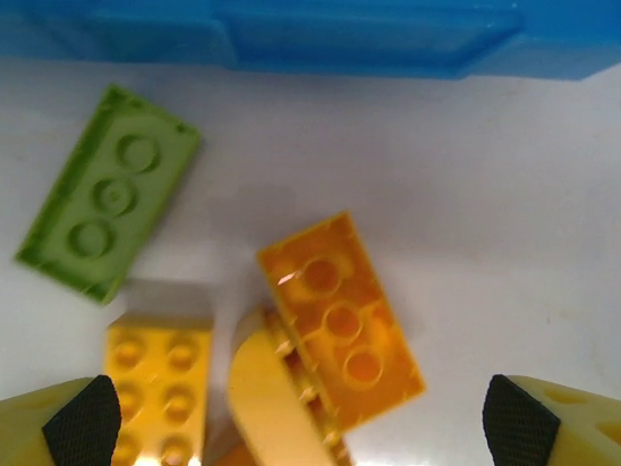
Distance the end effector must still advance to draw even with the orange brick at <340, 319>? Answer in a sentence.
Counting only the direction the gripper points, the orange brick at <340, 319> is ahead of the jaw tips by 4.6 cm.

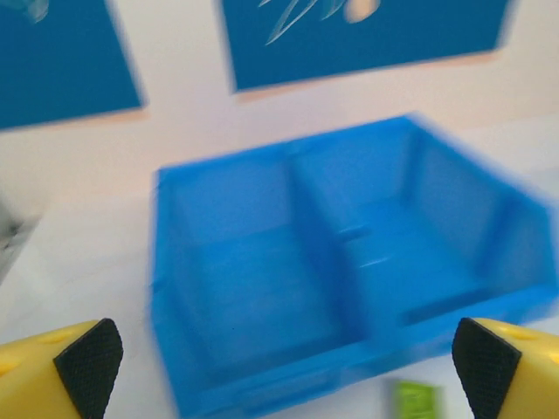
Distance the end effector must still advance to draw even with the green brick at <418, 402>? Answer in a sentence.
Counting only the direction the gripper points, the green brick at <418, 402> is ahead of the jaw tips by 9.8 cm.

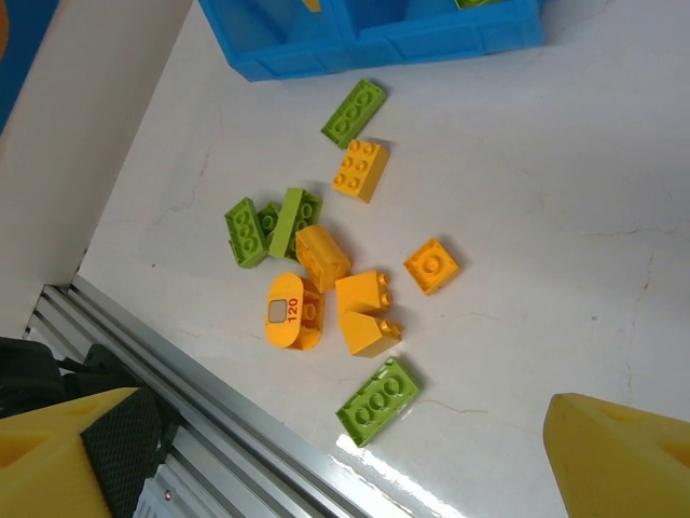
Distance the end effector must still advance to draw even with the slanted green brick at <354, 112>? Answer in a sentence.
Counting only the direction the gripper points, the slanted green brick at <354, 112> is ahead of the jaw tips by 34.8 cm.

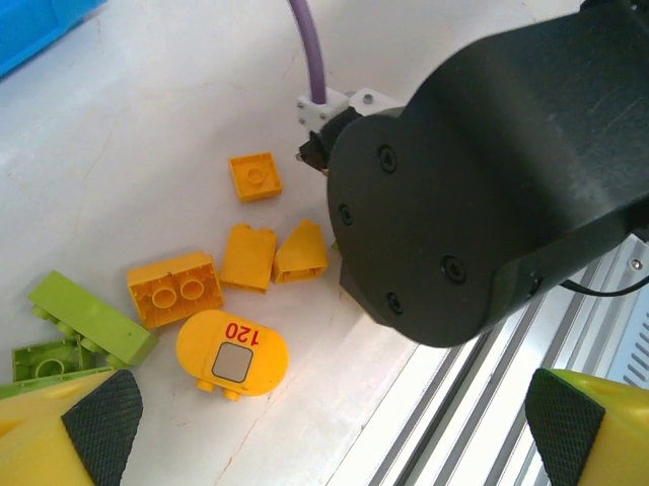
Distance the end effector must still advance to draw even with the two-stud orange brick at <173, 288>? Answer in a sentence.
Counting only the direction the gripper points, the two-stud orange brick at <173, 288> is ahead of the jaw tips by 12.8 cm.

